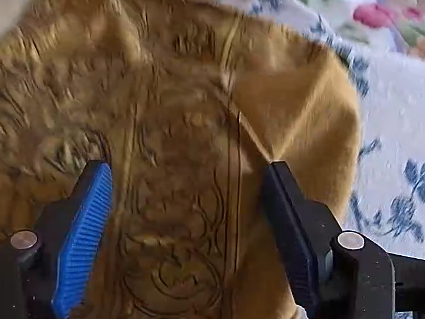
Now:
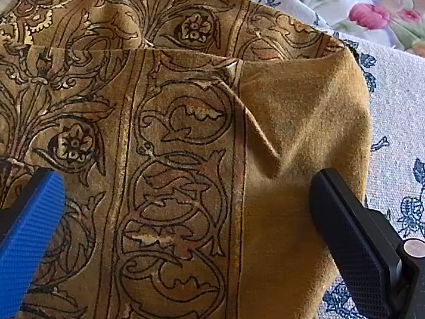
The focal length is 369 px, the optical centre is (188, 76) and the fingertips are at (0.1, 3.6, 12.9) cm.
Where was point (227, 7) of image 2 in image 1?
[222, 18]
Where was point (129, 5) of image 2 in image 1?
[128, 20]
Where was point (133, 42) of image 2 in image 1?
[133, 55]
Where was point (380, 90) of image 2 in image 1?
[372, 94]
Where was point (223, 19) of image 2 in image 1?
[217, 30]
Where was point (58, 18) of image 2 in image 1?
[62, 34]
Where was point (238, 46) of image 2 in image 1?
[231, 56]
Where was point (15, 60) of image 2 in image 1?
[23, 75]
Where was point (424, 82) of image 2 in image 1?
[416, 84]
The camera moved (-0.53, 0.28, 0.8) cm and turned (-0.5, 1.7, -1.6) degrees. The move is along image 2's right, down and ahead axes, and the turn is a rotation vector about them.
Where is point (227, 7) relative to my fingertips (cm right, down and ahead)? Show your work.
Same point in image 1: (222, 18)
Lens distortion: small
Corrected for the turn = (222, 18) rotated by (0.5, -1.7, 1.6) degrees = (213, 16)
Disparity in x = 213 - 227 = -14 px
Pixels from centre = 213 - 188 = 25 px
Depth = (focal length × move right - pixels from centre × move ahead) / disparity = (369 × (-0.53) - 25 × 0.8) / (-14) = (-195.57 - 20) / (-14) = -215.57 / (-14) = 15.4 cm
Right of the camera = (x - centre x) × depth / focal length = (227 - 188) × 15.4 / 369 = 1.6 cm
Down from the camera = (y - centre y) × depth / focal length = (7 - 76) × 15.4 / 369 = -2.9 cm
Offset = (right, down, depth) - fingertips = (1.6, -2.9, 15.4) - (0.1, 3.6, 12.9) = (1.5, -6.5, 2.5) cm
Between the fingers? no
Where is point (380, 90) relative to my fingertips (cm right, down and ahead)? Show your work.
Same point in image 1: (372, 94)
Lens distortion: too large to triangulate
Depth by eye ≈ 13.6 cm
Right of the camera ≈ 7.8 cm
Down from the camera ≈ 0.6 cm
Offset = (right, down, depth) - fingertips = (7.8, 0.6, 13.6) - (0.1, 3.6, 12.9) = (7.7, -3.0, 0.7) cm
Between the fingers? no
